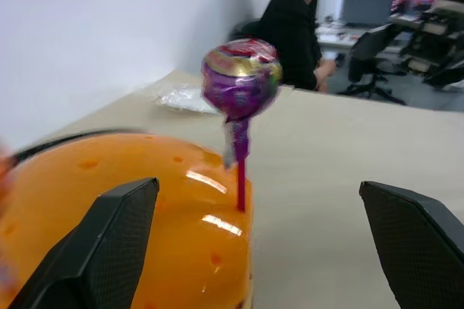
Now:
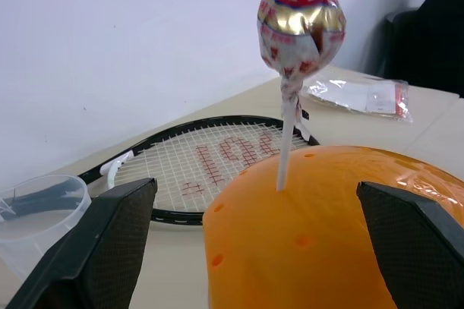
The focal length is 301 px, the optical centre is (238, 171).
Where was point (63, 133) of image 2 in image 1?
out of view
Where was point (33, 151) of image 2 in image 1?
out of view
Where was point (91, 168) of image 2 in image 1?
out of view
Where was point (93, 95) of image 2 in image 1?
out of view
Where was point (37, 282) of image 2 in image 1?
on the gripper
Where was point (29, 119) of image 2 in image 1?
out of view
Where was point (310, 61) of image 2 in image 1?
moved
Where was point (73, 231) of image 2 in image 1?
on the gripper
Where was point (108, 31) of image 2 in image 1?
out of view
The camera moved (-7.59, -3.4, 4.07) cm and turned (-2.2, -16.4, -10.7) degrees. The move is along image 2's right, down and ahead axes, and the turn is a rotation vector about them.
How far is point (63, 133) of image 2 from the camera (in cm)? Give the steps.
In image 1: out of view, so can't triangulate
Depth by eye ~ 44.3 cm
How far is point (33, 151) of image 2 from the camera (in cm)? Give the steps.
In image 1: out of view, so can't triangulate
Depth by eye ~ 42.1 cm
